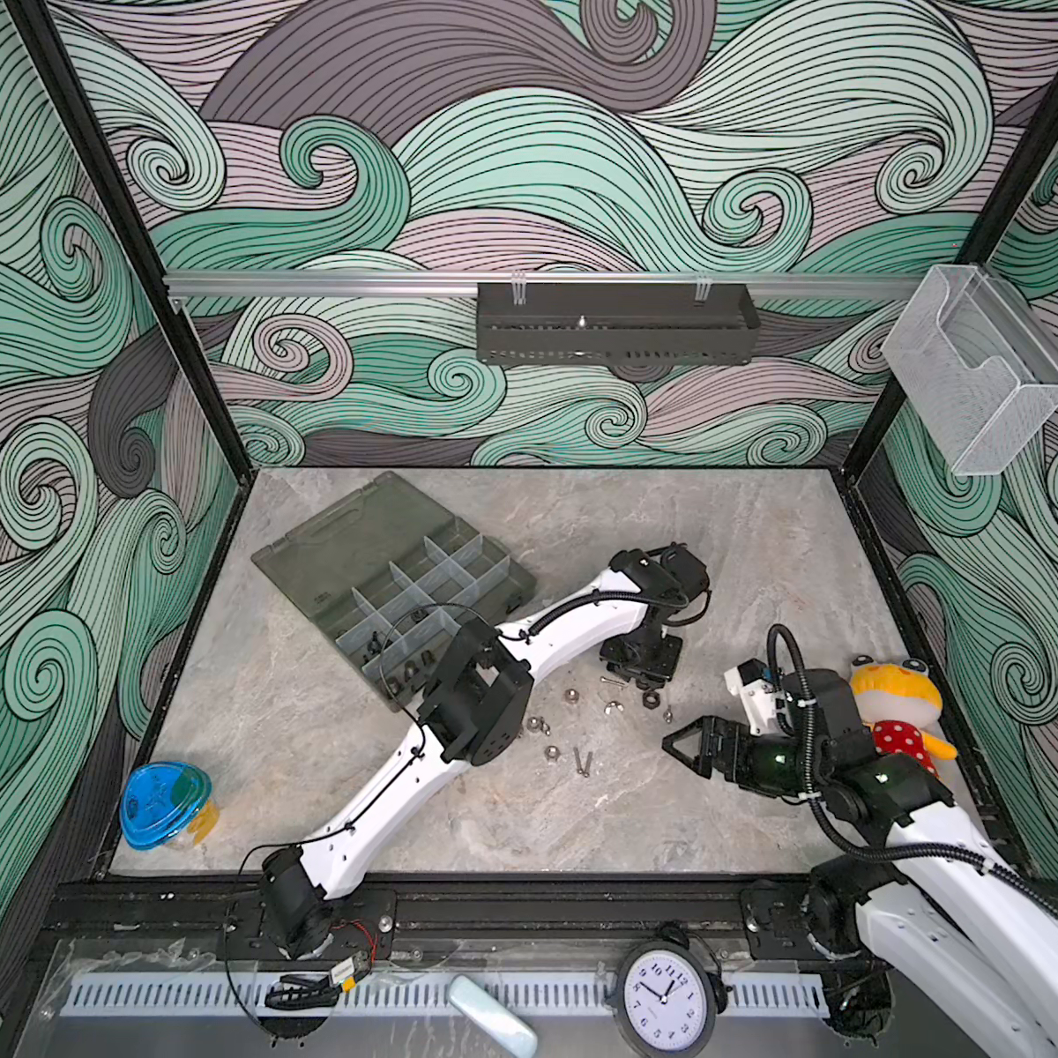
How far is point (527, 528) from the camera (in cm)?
114.9
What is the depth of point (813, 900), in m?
0.679
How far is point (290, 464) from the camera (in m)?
1.263
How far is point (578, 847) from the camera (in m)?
0.809
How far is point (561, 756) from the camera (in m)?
0.882
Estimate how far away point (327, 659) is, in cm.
97.6
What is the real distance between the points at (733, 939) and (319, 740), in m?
0.581
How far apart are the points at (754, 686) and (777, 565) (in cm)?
39.6
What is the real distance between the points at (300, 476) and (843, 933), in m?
1.076
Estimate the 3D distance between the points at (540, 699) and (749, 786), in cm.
32.3
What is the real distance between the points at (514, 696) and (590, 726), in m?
0.361
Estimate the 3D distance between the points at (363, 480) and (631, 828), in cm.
76.0
